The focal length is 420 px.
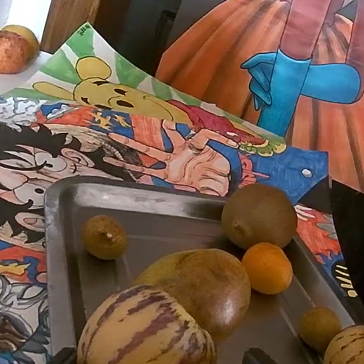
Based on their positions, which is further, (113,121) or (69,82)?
(69,82)

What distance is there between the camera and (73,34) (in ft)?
1.905

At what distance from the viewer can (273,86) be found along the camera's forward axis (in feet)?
2.716

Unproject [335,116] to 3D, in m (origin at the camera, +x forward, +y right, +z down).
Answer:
(0.842, 0.328, -0.150)

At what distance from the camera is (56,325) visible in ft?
0.569

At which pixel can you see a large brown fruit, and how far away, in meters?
(204, 287), 0.183 meters

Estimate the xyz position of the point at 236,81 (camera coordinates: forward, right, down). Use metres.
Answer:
(0.832, 0.112, -0.209)

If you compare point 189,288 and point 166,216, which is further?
point 166,216

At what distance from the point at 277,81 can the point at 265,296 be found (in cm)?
64.1

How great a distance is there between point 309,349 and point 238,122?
1.535 feet

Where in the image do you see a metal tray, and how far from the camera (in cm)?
(59,271), 20.5 cm

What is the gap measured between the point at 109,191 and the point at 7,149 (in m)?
0.103

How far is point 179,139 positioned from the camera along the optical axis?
0.417 meters

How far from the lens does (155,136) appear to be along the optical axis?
16.30 inches

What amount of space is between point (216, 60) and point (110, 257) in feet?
2.149

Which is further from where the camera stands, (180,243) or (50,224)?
(180,243)

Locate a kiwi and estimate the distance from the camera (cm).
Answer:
(259, 216), 29.3 cm

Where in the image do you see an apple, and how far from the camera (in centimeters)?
(2, 52), 48.4 centimeters

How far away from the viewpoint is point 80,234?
25.4 centimetres

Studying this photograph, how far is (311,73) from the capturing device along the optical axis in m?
0.811

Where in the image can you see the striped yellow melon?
[144,354]

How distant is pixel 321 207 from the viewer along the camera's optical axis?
40.0 centimetres
